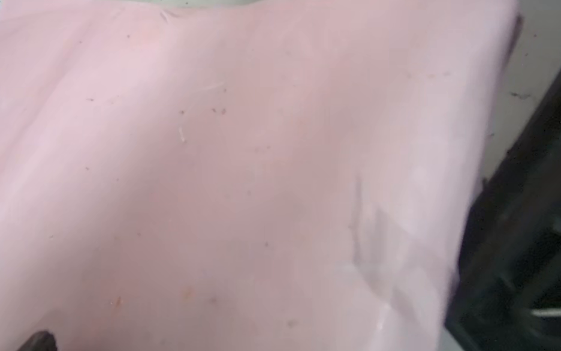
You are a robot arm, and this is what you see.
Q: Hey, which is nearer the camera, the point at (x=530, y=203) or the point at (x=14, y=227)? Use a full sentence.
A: Out of the point at (x=530, y=203) and the point at (x=14, y=227), closest to the camera is the point at (x=530, y=203).
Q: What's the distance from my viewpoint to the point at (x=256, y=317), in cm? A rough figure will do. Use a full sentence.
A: Seen from the camera, the point at (x=256, y=317) lies at a depth of 8 centimetres.
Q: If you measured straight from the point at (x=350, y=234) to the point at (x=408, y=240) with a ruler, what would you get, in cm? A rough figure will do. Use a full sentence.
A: The actual distance between the point at (x=350, y=234) and the point at (x=408, y=240) is close to 1 centimetre.
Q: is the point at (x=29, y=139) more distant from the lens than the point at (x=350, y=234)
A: Yes.
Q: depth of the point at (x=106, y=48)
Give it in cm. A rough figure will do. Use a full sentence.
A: The scene depth at the point at (x=106, y=48) is 14 centimetres.
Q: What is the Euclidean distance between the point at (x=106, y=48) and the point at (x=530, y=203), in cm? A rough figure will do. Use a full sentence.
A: The point at (x=530, y=203) lies at a distance from the point at (x=106, y=48) of about 13 centimetres.
